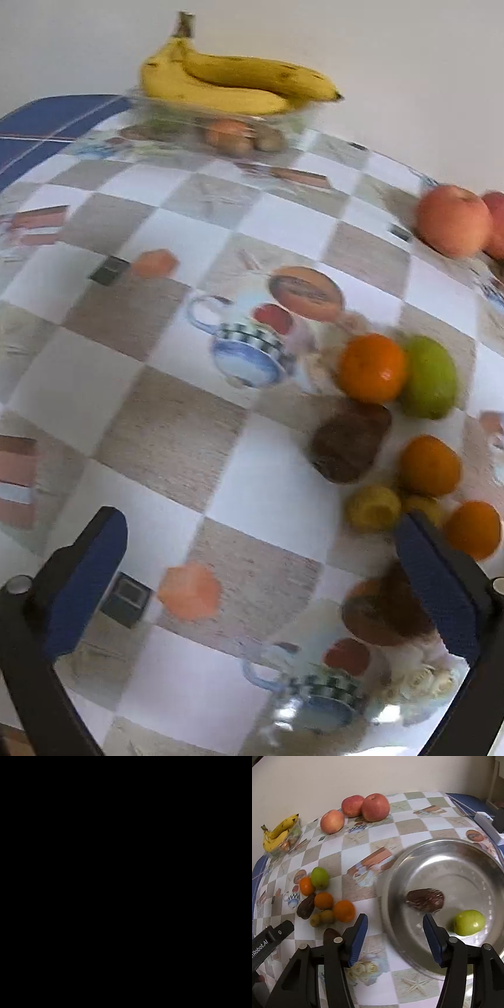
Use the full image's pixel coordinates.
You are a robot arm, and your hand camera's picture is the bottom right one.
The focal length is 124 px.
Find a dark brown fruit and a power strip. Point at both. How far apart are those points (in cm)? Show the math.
Dark brown fruit: at (425, 900), depth ≈ 16.3 cm
Power strip: at (490, 826), depth ≈ 23.0 cm
Difference across the image ≈ 28.0 cm
Depth difference = 23.0 − 16.3 = 6.7 cm
Distance = √(difference across the image² + depth difference²) = √(28.0² + 6.7²) = 28.8 cm
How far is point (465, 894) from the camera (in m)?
0.190
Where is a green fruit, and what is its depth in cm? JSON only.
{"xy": [469, 922], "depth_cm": 14.3}
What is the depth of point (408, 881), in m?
0.205
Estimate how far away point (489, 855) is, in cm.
18.1
